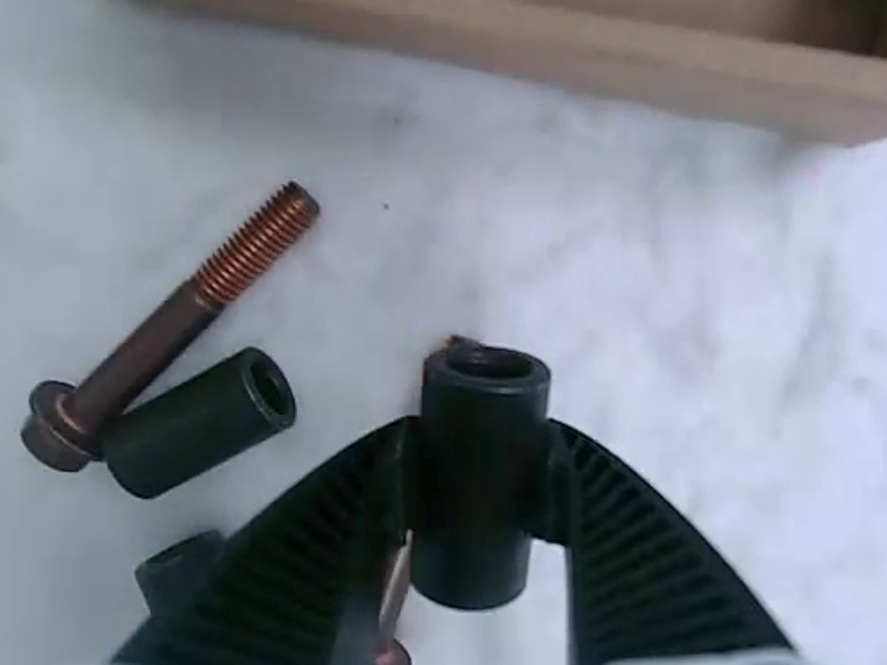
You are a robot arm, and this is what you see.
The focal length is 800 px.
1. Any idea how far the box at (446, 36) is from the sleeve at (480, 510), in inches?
2.9 inches.
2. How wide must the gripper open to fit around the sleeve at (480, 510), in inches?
0.7 inches.
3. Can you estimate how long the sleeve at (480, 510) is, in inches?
1.6 inches.
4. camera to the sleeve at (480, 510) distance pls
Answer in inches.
4.7 inches.
